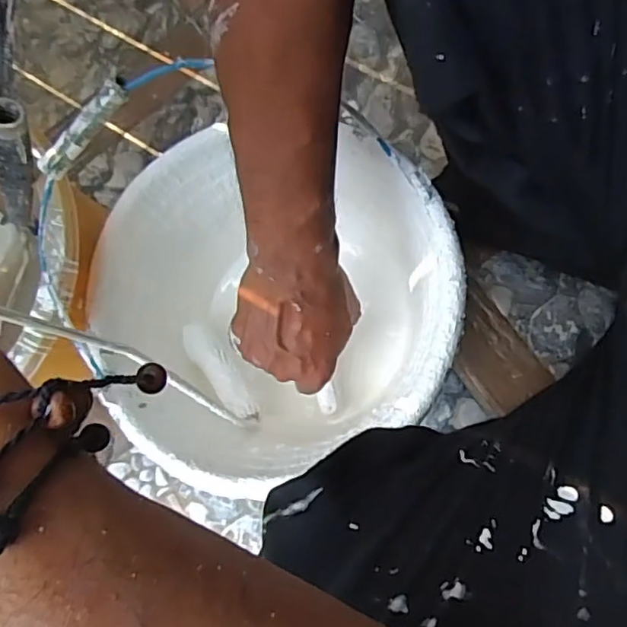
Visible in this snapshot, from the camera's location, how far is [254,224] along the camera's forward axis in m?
0.363

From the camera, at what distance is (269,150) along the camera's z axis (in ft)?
1.038

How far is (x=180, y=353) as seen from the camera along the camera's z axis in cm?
56.6

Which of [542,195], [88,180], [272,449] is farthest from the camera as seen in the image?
[88,180]

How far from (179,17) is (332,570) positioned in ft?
2.350

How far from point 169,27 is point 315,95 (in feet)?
1.783

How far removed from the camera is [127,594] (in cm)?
11.4

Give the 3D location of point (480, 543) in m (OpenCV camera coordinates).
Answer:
(0.067, 0.093, 0.237)

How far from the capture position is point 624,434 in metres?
0.267

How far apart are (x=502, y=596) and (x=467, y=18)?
0.802ft

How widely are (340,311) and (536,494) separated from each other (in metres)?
0.194

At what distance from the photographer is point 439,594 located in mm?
225

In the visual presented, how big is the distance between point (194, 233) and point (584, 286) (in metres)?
0.390

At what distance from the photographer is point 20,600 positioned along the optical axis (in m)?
0.104

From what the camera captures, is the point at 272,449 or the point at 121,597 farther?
the point at 272,449

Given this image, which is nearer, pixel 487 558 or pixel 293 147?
pixel 487 558

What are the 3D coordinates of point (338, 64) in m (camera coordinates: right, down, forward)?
(0.013, -0.122, 0.288)

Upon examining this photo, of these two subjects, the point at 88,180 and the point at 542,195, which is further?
the point at 88,180

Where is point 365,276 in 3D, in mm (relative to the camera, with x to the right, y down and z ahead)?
(55, -39, 614)

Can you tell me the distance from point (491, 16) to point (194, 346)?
39.4 centimetres

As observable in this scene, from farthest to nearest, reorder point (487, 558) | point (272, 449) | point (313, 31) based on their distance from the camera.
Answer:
point (272, 449)
point (313, 31)
point (487, 558)

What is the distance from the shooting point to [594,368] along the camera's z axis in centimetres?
31.7

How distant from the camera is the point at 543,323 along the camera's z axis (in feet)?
1.957
